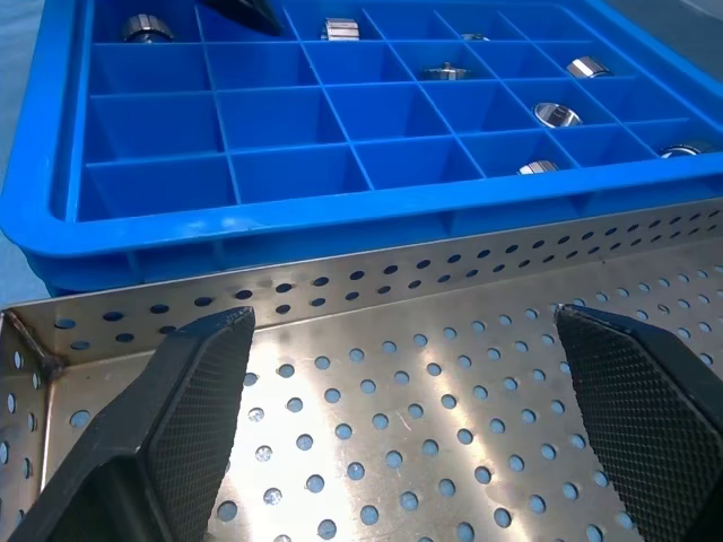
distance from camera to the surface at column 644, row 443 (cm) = 7
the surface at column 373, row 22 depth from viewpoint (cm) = 31
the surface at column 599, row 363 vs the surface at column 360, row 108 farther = surface at column 360, row 108
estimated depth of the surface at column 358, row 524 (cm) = 16
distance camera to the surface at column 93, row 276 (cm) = 16
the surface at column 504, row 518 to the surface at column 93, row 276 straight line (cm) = 18
